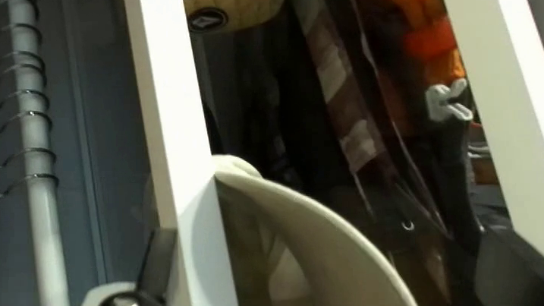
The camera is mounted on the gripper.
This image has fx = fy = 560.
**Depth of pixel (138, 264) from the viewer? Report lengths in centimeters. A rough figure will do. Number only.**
74

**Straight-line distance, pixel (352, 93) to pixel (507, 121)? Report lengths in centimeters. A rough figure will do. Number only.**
18

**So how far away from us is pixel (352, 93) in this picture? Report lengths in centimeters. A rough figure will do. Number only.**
48

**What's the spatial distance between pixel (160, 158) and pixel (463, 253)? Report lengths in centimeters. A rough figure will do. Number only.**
25

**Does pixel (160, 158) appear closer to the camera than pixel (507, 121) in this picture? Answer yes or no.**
Yes

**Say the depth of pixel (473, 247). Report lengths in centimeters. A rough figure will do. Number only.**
39

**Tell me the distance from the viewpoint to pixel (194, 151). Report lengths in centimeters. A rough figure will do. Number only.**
22

